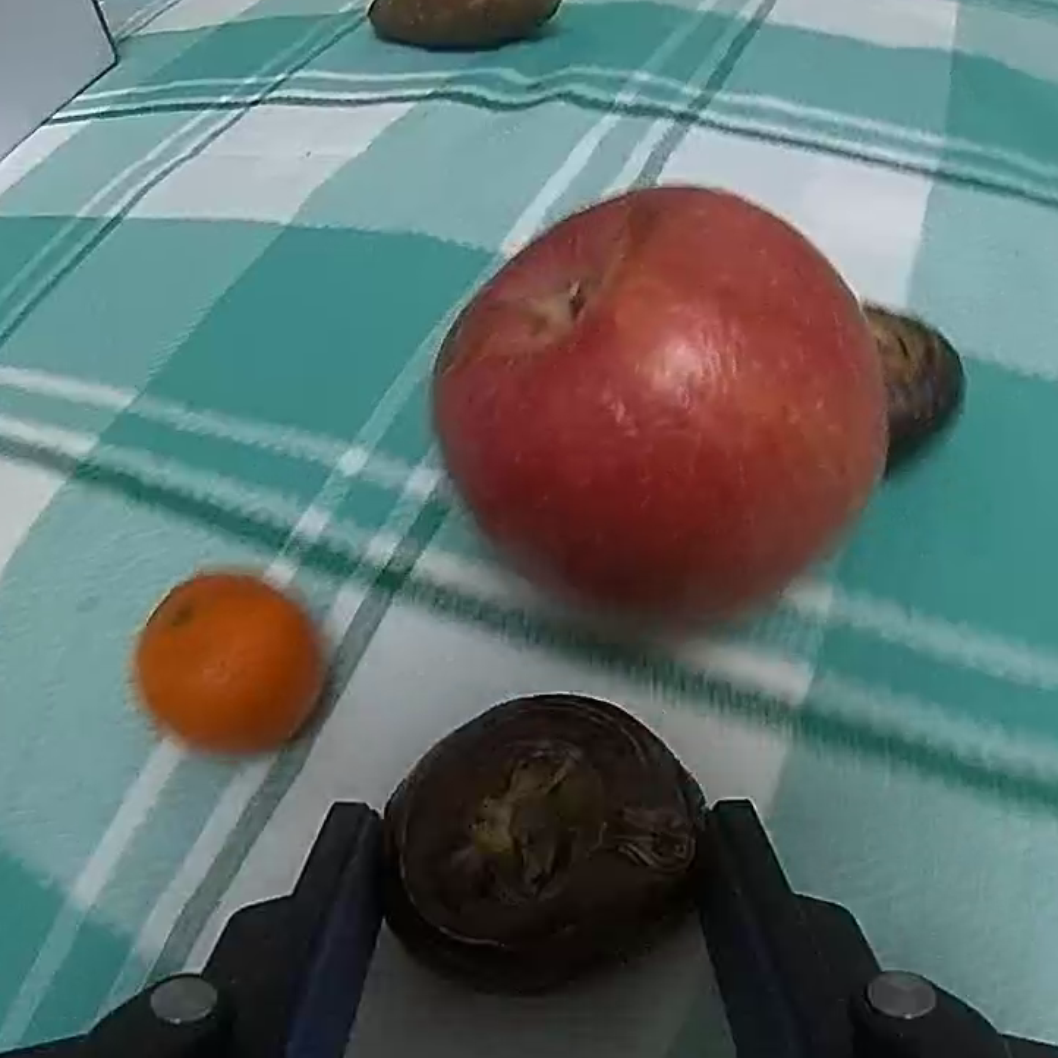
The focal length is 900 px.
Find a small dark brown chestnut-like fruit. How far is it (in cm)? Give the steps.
Pixel: (541, 840)
Edge pixels: (384, 853), (701, 834)
Size in the image = √((701 − 384)² + (853 − 834)²) = 318 px
Physical size ≈ 4.0 cm
Distance from the camera = focal length × physical size / size in the image = 900 × 4.0 / 318 = 11.3 cm
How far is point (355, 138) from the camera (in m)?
0.268
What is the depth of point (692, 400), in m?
0.106
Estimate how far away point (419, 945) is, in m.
0.108
